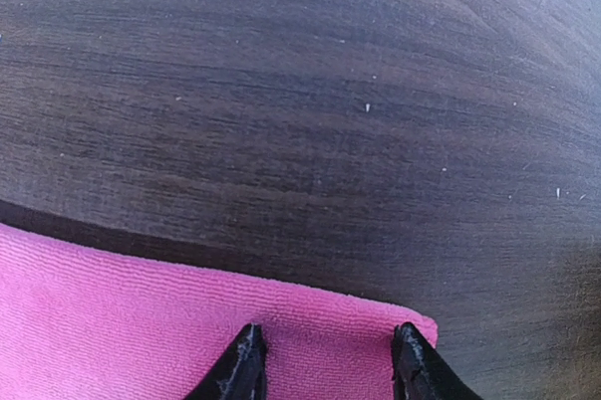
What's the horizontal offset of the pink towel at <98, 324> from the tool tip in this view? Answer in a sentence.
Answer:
Taken left-right from the claw, the pink towel at <98, 324> is located 0.072 metres left.
